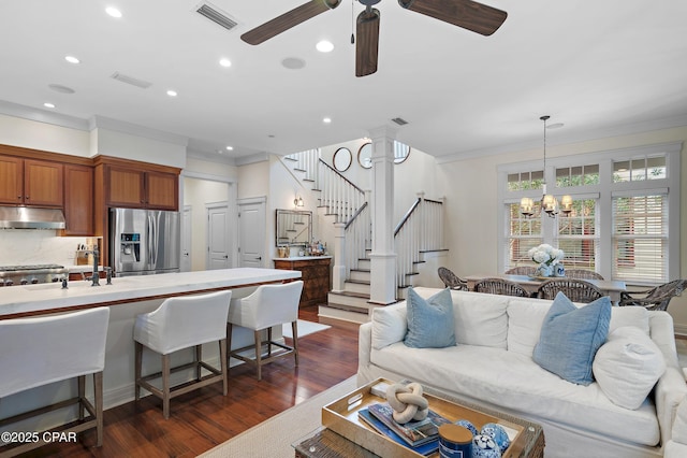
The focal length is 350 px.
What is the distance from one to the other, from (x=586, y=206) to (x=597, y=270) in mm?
1004

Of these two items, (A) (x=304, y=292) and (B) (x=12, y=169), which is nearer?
(B) (x=12, y=169)

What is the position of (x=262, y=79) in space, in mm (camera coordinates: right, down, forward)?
(-825, -1525, 3547)

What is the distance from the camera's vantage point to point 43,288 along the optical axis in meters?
2.62

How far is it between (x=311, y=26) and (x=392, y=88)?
1348mm

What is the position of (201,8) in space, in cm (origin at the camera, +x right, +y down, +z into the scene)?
(-100, -155, 245)

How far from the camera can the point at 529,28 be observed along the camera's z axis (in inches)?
106

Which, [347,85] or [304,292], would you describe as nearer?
[347,85]

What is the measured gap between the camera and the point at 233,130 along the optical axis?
209 inches

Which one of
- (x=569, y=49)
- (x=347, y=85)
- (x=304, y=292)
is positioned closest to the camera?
(x=569, y=49)

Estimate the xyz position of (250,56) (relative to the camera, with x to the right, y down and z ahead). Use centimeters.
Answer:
(-83, -154, 311)

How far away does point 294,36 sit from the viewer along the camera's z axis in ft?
9.17

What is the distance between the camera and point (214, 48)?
2982 millimetres

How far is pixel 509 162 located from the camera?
6.18 m

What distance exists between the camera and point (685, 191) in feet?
15.7

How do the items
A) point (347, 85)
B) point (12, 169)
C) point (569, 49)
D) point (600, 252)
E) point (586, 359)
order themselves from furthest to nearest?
point (600, 252)
point (12, 169)
point (347, 85)
point (569, 49)
point (586, 359)

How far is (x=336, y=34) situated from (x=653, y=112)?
4.45 metres

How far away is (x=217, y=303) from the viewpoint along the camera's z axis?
2.80 m

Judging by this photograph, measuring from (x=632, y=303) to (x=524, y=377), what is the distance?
8.30ft

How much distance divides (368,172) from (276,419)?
6.11 m

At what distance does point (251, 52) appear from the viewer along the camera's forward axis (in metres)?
3.03

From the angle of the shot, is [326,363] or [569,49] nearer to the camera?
[569,49]

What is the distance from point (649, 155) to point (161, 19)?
20.6ft
